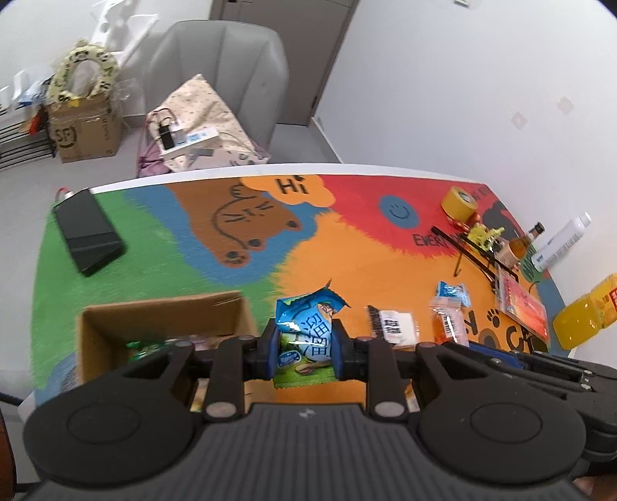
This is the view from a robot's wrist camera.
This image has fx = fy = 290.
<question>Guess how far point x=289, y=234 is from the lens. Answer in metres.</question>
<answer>0.441</answer>
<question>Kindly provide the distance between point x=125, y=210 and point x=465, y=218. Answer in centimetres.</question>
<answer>69.3</answer>
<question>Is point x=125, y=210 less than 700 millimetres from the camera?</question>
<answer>yes</answer>
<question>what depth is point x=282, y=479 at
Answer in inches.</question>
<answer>1.6</answer>
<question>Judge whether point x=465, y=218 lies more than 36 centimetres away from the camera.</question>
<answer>yes</answer>
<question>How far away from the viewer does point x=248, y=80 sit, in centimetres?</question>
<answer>83.0</answer>
